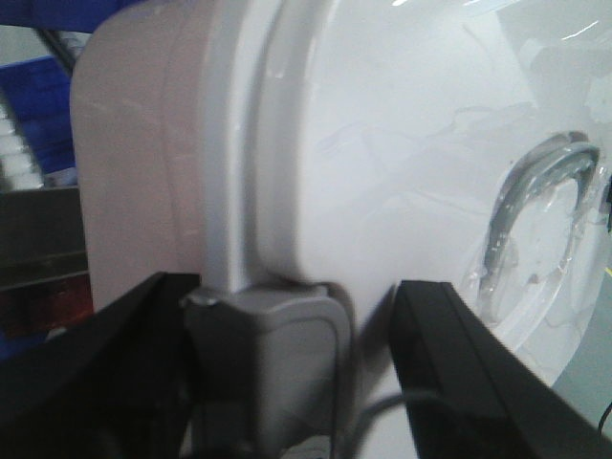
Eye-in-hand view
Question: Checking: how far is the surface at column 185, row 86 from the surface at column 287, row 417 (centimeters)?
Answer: 6.7 cm.

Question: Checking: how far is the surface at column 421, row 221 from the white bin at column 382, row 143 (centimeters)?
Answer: 2.8 cm.

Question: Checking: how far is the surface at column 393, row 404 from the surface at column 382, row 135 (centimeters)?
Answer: 8.1 cm.

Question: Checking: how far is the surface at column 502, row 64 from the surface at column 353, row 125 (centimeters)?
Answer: 5.6 cm.

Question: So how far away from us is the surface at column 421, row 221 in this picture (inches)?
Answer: 4.7 in.

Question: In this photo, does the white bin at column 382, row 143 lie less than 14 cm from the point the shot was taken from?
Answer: Yes.

